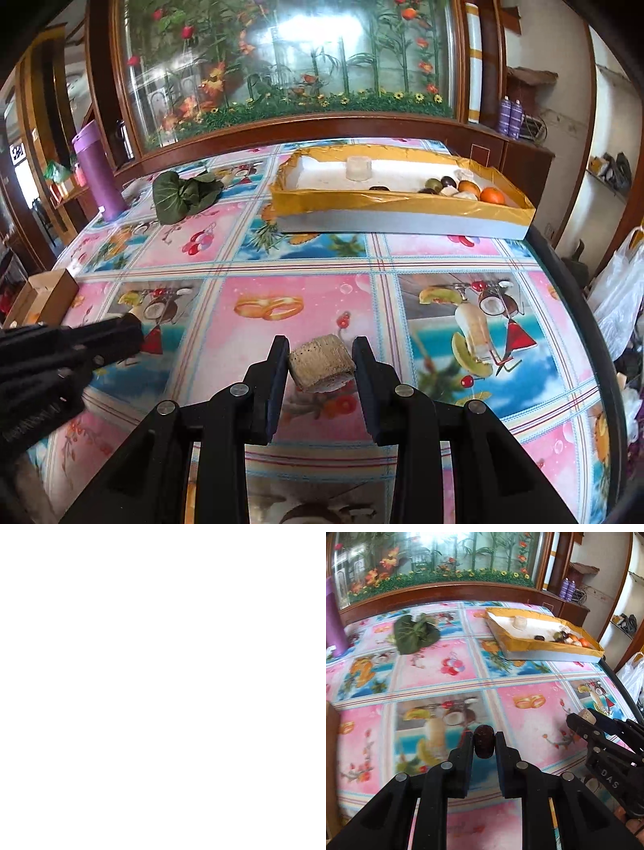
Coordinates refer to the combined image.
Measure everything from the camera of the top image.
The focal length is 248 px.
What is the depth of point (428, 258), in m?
0.207
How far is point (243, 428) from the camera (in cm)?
6.6
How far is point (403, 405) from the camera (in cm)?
7.1
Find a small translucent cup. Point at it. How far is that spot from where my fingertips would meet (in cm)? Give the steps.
Where the fingertips would meet: at (319, 346), depth ≈ 12.9 cm
Small translucent cup: at (358, 167), depth ≈ 31.9 cm
Ahead = object depth − fingertip depth = 31.9 − 12.9 = 19.0 cm
Right of the fingertips ≈ 5.5 cm
Down from the fingertips ≈ -19.1 cm
Total distance = √(ahead² + right² + down²) = √(19.0² + 5.5² + (-19.1)²) = 27.5 cm
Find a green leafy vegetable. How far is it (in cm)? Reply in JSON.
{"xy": [181, 196], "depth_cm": 30.7}
